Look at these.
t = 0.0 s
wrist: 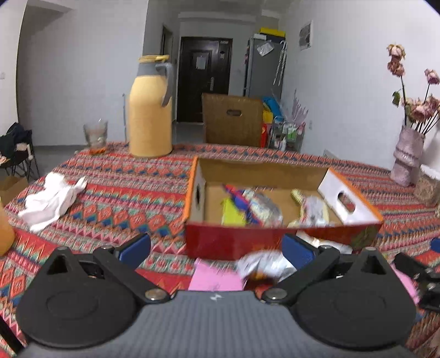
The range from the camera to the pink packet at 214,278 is 8.8 inches.
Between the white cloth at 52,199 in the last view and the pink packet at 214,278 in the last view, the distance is 13.2 inches.
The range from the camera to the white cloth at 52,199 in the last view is 12.0 inches.
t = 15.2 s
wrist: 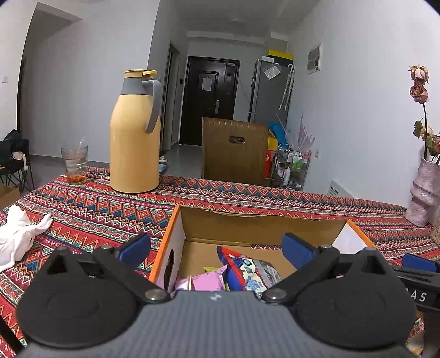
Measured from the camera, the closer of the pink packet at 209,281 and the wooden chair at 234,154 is the pink packet.
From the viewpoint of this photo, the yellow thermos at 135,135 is 17.7 inches away.
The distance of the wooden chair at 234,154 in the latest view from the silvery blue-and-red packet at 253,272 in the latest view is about 36.7 inches.
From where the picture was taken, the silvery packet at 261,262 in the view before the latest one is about 8.8 inches away.
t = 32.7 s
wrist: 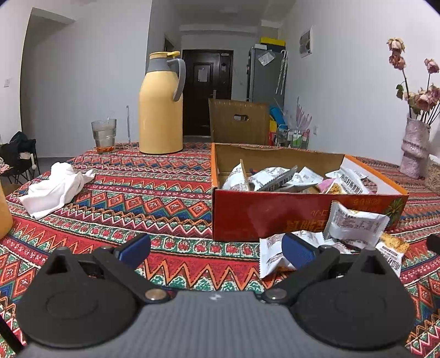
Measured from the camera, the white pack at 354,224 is 8.1 inches away.
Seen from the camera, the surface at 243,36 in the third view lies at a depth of 150.7 inches.
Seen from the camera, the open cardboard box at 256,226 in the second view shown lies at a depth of 13.4 inches.
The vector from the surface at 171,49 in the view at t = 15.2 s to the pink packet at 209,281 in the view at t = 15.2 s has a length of 152.9 inches.
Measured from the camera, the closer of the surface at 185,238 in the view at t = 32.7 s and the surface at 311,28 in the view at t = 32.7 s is the surface at 185,238 in the view at t = 32.7 s.
